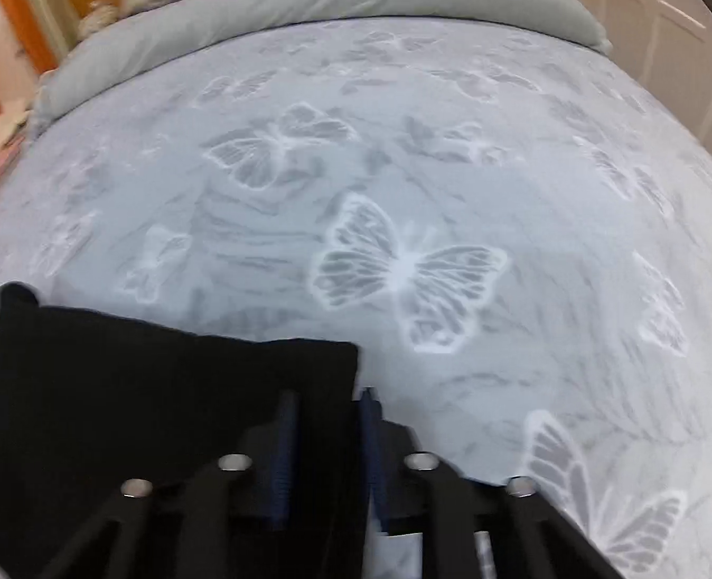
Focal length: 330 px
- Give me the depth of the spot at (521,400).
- 141 mm.
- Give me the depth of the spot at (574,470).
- 118 mm.
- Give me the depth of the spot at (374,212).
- 210 mm.
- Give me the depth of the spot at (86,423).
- 126 mm.
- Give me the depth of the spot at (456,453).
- 132 mm.
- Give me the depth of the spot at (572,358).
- 148 mm.
